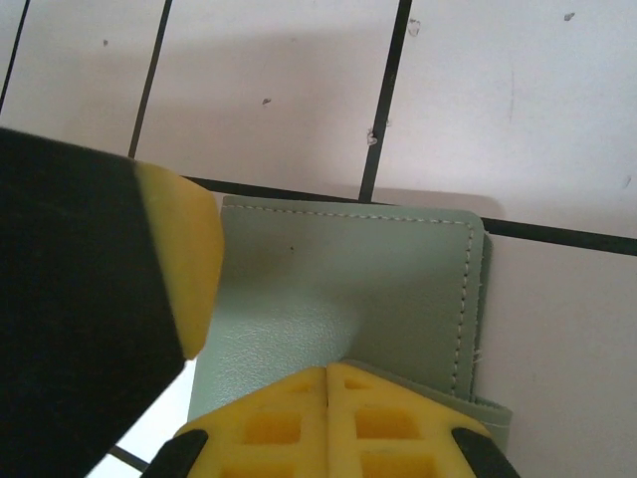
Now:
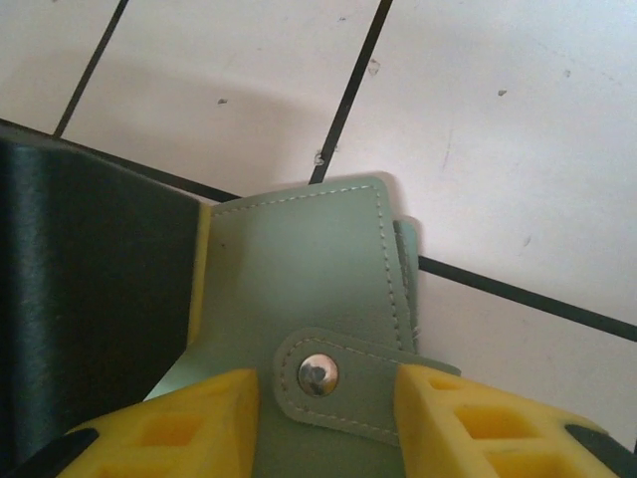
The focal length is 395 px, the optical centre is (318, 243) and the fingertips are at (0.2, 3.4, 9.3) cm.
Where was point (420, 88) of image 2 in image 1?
[469, 36]
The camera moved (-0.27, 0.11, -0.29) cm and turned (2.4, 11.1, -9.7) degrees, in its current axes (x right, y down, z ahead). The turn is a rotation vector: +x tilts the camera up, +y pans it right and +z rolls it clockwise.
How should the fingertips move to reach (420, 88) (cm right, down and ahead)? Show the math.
Same point in image 1: (469, 36)
Lens distortion: small
With the camera's turn undone = (469, 36) rotated by (-2.4, -11.1, 9.7) degrees = (413, 88)
Shift in x = 413 - 420 = -7 px, too small to triangulate
Estimated depth: about 12.2 cm
Right of the camera = (x - centre x) * depth / focal length = (420 - 318) * 12.2 / 395 = 3.2 cm
Down from the camera = (y - centre y) * depth / focal length = (88 - 243) * 12.2 / 395 = -4.8 cm
From the fingertips = (right, down, depth) - fingertips = (3.2, -4.8, 12.2) - (0.2, 3.4, 9.3) = (3.0, -8.2, 2.9) cm
Between the fingers? no
